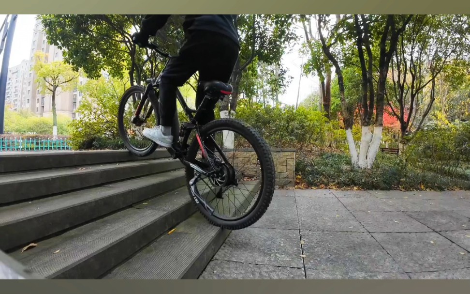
Q: Find the distance between the mountain bike at (206, 152) and the camera. Answer in m. Return JSON.
A: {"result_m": 2.02}
Q: distance from camera to the suspension fork at (142, 102) in m? Return JSON.
A: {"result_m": 2.80}
Q: Pick the nearer of the white sneaker at (158, 136) and the point at (90, 55). Return JSON.
A: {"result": "white sneaker at (158, 136)"}
